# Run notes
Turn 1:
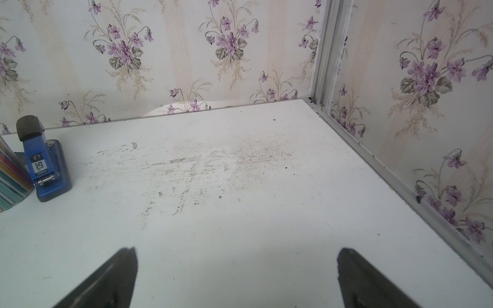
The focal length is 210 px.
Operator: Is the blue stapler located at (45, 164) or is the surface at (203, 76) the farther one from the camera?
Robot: The surface at (203, 76)
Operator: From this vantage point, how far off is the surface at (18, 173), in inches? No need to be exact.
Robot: 10 in
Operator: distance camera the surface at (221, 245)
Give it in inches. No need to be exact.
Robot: 9 in
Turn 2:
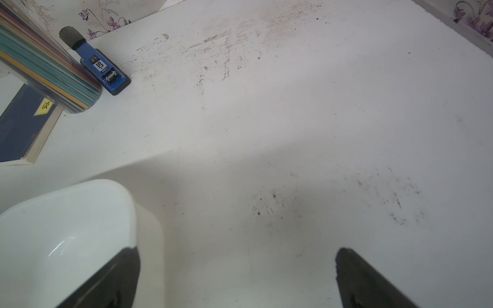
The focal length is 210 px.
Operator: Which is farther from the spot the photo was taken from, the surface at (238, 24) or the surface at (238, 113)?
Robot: The surface at (238, 24)
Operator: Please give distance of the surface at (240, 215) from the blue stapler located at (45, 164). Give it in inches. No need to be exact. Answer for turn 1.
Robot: 10 in
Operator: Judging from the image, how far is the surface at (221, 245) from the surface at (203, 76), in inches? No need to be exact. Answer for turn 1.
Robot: 14 in
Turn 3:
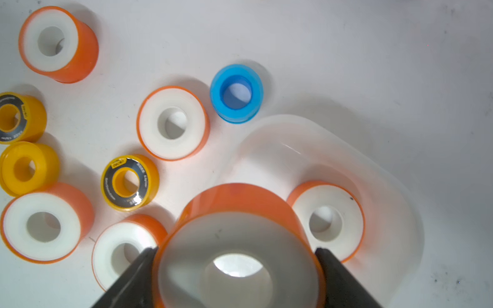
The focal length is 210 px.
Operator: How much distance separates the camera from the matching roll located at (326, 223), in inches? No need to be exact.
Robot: 9 in
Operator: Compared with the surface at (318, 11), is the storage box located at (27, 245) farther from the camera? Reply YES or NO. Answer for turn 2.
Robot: NO
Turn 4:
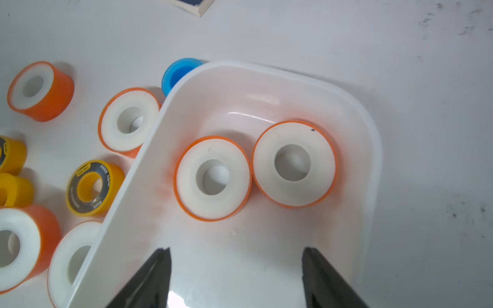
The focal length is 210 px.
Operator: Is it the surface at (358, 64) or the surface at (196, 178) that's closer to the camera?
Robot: The surface at (196, 178)
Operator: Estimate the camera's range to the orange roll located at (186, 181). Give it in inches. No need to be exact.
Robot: 7 in
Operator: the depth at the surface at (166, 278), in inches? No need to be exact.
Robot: 4 in
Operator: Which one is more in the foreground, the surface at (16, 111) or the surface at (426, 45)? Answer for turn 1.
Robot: The surface at (426, 45)
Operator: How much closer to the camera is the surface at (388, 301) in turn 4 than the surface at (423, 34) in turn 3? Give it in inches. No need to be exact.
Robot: 2 in
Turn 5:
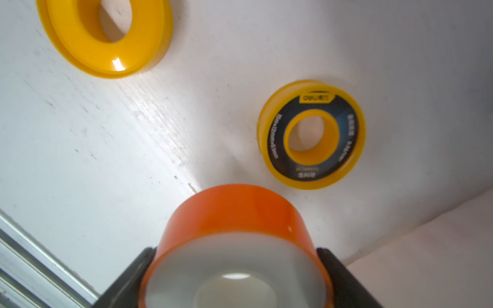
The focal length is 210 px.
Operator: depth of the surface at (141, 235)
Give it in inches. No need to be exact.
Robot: 6 in
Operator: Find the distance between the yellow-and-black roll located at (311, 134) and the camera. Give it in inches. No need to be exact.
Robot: 5 in
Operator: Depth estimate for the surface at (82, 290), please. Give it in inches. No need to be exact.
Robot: 6 in
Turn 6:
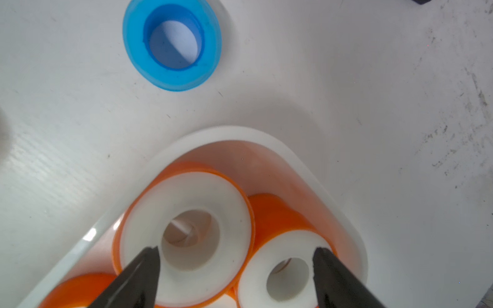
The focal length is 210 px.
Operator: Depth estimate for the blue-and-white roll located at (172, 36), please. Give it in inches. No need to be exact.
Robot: 5 in
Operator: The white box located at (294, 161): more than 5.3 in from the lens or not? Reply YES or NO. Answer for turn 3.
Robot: YES
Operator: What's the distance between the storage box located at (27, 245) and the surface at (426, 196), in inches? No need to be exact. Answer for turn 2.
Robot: 14 in
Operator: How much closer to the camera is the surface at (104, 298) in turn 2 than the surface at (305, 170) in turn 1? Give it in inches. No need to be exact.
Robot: 9 in
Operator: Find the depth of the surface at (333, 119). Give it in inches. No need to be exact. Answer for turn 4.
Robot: 7 in
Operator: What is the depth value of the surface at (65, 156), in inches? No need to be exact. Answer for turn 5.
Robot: 5 in
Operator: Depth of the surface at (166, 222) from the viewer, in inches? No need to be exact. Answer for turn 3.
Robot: 9 in
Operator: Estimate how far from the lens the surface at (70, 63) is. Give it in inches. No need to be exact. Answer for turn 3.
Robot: 8 in
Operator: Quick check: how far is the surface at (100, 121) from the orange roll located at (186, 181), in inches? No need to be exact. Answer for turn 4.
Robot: 5 in
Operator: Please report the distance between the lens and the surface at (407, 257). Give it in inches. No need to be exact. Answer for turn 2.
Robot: 7 in
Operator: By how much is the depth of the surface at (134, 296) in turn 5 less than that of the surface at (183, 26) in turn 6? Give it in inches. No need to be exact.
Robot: 2 in
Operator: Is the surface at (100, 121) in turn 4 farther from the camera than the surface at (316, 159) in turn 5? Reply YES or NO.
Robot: YES
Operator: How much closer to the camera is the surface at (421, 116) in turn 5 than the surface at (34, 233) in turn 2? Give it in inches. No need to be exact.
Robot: 2 in
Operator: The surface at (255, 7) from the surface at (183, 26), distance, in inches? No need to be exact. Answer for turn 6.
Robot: 2 in
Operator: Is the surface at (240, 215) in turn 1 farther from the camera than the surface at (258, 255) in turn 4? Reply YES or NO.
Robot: YES
